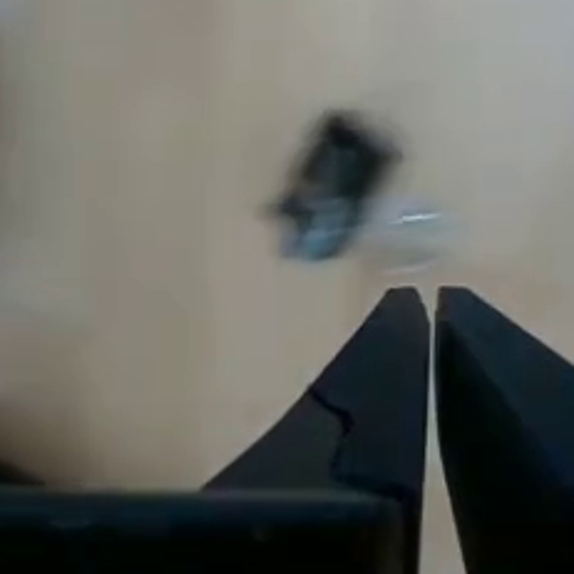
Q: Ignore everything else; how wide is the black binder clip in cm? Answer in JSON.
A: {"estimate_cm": 2.2}
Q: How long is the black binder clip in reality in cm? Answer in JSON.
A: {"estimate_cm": 3.9}
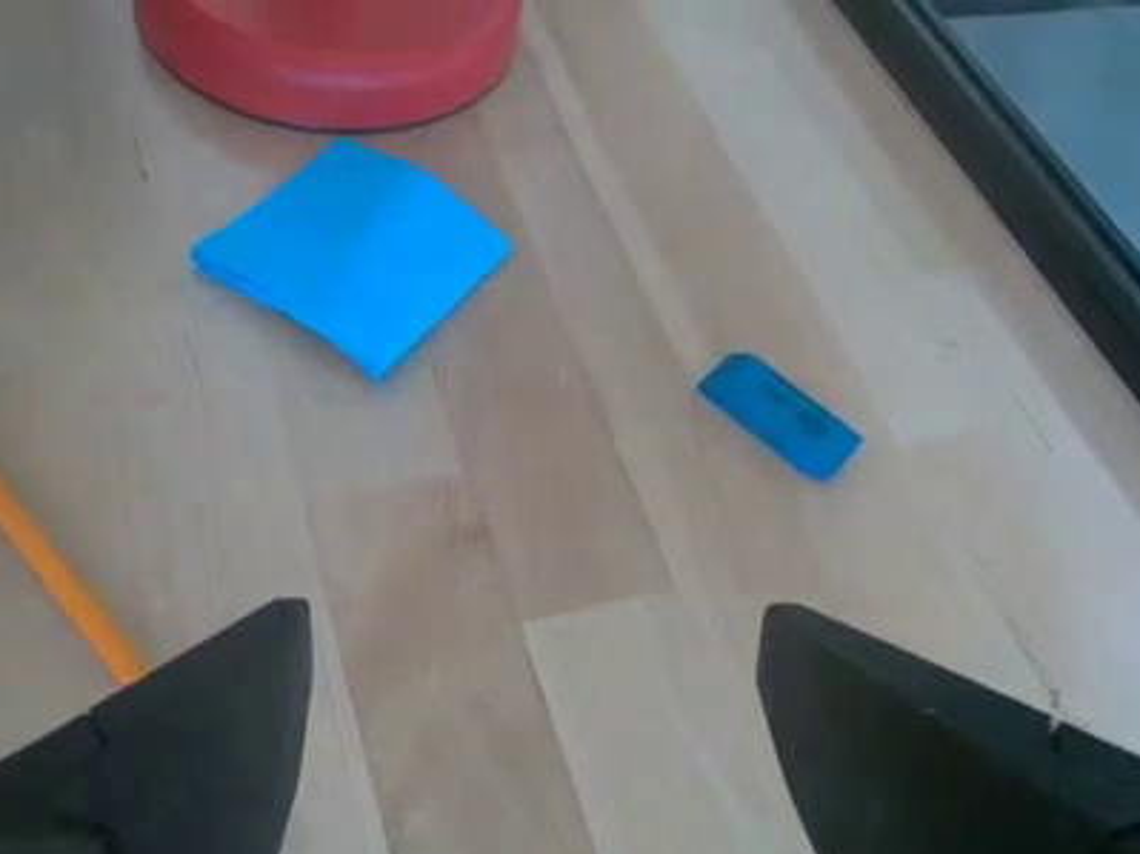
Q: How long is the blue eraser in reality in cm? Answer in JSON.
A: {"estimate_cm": 4.9}
